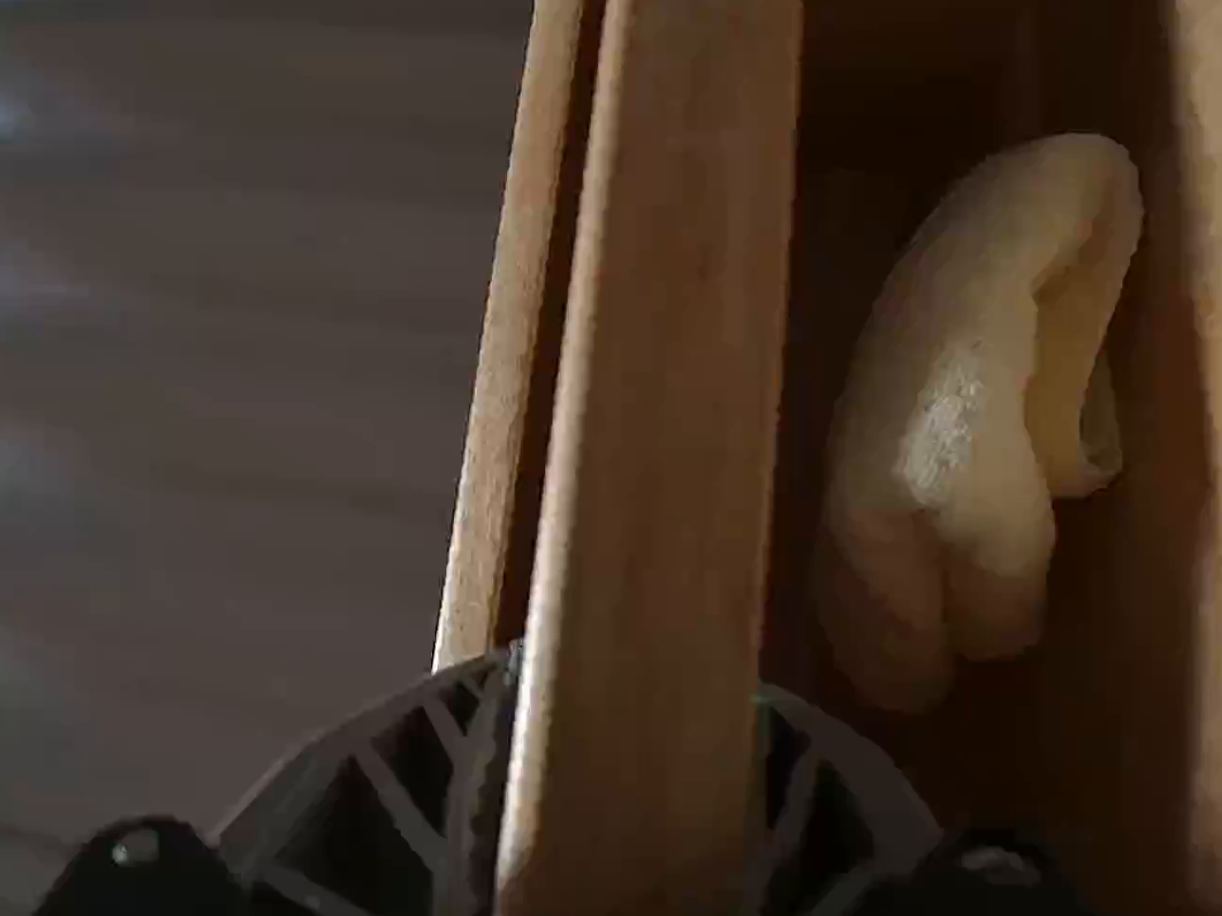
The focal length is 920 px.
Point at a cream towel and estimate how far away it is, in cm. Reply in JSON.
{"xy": [968, 423], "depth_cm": 26.2}
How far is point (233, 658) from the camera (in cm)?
106.6
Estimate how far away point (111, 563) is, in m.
1.098
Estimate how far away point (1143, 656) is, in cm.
27.7
